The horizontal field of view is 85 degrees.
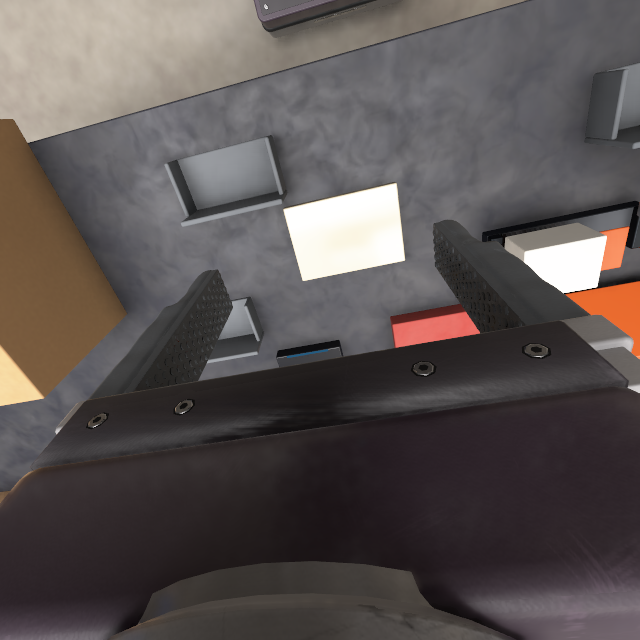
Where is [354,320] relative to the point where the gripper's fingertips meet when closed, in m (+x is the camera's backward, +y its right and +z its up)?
(-0.338, 0.048, -0.028)

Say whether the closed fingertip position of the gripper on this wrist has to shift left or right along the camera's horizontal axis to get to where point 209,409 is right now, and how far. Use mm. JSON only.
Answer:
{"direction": "left", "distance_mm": 26}

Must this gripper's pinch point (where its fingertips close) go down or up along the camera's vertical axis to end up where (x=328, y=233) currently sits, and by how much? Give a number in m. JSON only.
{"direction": "up", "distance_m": 0.082}

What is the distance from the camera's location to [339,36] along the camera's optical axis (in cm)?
101.8

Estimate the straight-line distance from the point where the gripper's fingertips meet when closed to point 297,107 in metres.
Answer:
0.288

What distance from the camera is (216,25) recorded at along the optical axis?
101.1 centimetres

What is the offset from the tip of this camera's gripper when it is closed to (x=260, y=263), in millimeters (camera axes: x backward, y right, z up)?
(-294, -84, 50)

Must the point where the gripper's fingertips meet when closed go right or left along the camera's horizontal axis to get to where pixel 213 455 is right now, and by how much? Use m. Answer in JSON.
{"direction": "left", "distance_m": 0.022}

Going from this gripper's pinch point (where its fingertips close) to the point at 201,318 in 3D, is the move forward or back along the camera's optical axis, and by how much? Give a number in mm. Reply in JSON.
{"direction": "back", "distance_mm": 28}

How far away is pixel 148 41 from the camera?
1034mm

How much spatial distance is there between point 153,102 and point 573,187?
47.51 inches

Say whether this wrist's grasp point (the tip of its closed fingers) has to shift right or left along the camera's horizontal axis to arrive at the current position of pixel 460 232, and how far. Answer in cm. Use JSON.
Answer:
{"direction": "right", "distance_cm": 5.7}

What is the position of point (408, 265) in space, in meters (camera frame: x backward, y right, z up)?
(-0.475, 0.120, 0.074)

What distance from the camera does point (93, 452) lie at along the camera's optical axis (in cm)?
6.9

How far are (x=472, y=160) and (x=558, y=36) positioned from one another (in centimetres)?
12.7

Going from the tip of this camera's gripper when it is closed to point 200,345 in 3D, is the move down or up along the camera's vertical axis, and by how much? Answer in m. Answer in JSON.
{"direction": "down", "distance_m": 0.038}

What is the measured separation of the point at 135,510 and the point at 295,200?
41.9 centimetres

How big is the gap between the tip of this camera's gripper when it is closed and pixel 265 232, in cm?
29.5

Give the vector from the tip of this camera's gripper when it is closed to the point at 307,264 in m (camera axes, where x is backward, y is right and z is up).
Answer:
(-0.283, -0.020, 0.047)

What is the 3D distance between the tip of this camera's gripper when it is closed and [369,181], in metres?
0.281
